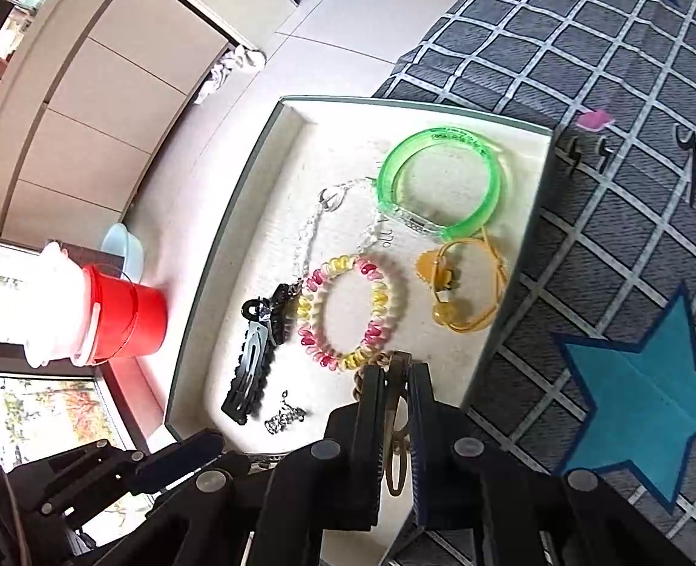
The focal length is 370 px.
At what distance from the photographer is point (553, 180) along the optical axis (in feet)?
0.616

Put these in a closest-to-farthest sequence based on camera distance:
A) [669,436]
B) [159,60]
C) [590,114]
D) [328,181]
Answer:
[669,436], [590,114], [328,181], [159,60]

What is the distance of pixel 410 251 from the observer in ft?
0.726

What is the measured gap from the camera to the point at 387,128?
243mm

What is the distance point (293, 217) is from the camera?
274 millimetres

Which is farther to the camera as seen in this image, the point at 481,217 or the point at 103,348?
the point at 103,348

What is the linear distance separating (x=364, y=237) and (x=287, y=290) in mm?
63

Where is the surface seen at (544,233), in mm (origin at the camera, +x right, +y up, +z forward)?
(109, 28, 187)

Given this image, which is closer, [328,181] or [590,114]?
[590,114]

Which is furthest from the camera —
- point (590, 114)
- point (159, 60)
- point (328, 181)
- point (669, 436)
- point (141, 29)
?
point (159, 60)

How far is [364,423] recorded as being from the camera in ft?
0.284

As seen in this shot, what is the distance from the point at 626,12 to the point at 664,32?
3.4 cm

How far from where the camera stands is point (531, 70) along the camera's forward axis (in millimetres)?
201

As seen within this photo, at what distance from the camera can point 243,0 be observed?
1.070 metres

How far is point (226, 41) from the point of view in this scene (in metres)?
1.247

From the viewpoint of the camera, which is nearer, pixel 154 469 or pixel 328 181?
pixel 154 469

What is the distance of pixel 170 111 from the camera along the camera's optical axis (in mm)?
1302

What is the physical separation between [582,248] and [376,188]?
12.8 centimetres

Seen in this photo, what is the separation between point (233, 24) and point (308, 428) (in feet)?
4.790

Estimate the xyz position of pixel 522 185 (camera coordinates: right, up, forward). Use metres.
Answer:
(0.100, 0.057, 0.194)

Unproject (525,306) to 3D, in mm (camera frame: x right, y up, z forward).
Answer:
(97, -13, 187)

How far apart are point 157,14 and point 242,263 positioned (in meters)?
1.337

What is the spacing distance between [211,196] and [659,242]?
4.141ft
